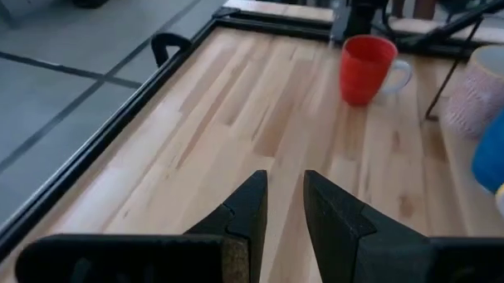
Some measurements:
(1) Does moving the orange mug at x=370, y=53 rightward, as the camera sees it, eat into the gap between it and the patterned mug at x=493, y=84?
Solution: yes
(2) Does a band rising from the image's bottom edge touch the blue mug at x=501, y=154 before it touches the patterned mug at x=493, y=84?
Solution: yes
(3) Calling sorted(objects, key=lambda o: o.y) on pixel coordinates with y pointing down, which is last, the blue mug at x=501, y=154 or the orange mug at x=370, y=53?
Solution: the blue mug
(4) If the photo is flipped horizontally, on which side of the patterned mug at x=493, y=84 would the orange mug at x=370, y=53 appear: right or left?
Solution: right
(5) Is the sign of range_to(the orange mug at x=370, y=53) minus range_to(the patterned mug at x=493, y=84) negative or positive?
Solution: positive
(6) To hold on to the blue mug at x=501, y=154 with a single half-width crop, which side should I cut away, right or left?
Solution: left
